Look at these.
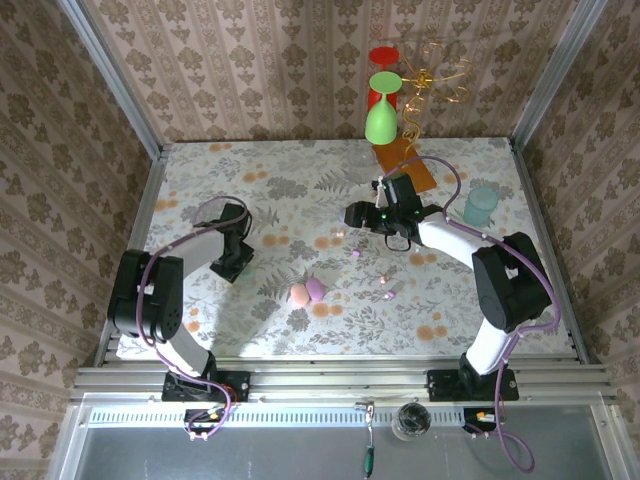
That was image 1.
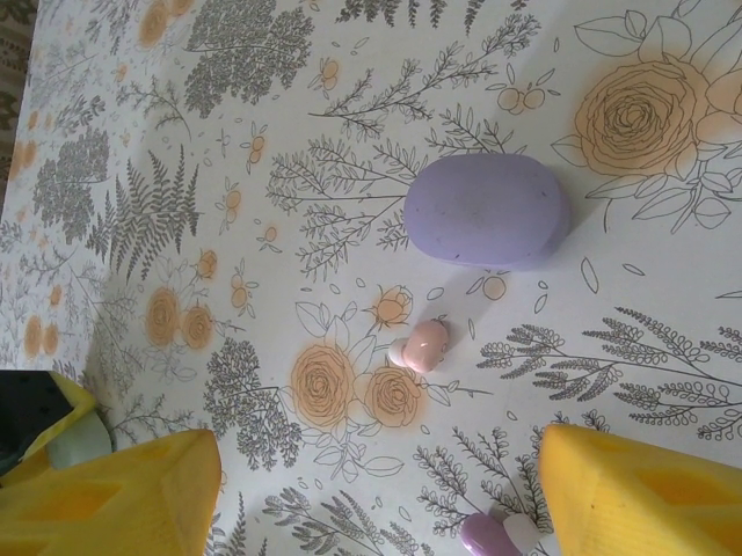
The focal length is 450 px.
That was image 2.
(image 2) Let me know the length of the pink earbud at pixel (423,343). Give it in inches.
1.0 inches

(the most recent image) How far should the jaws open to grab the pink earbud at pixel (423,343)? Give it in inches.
0.6 inches

